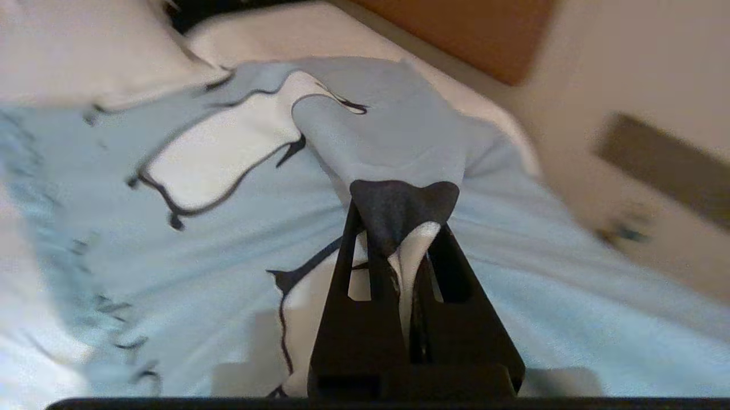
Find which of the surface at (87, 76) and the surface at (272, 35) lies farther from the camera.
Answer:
Probably the surface at (272, 35).
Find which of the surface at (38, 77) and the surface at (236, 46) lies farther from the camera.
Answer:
Probably the surface at (236, 46).
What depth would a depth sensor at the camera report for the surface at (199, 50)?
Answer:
The depth is 0.950 metres.
